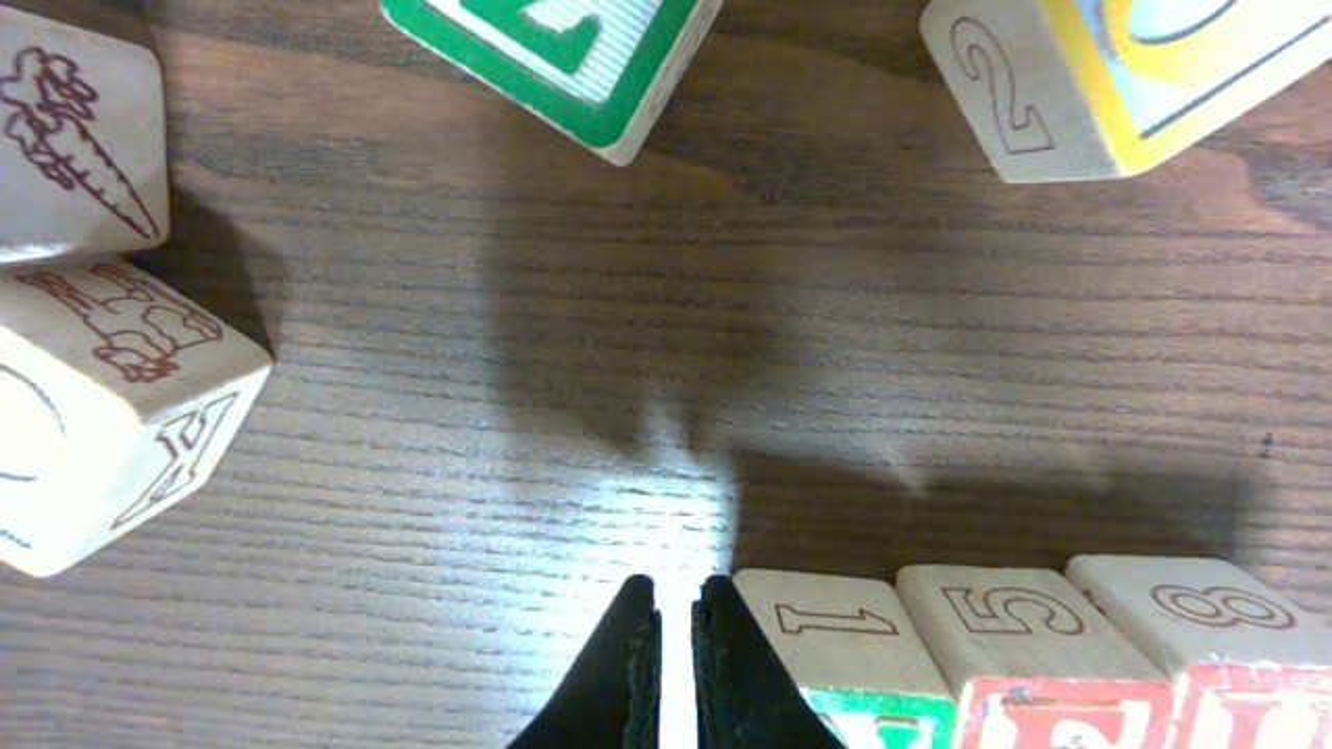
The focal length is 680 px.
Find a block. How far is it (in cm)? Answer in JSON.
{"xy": [132, 377], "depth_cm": 8.6}
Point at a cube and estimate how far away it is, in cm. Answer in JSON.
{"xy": [1093, 82], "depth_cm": 7.3}
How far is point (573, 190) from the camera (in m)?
0.10
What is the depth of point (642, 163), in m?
0.10
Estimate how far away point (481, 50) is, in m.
0.07
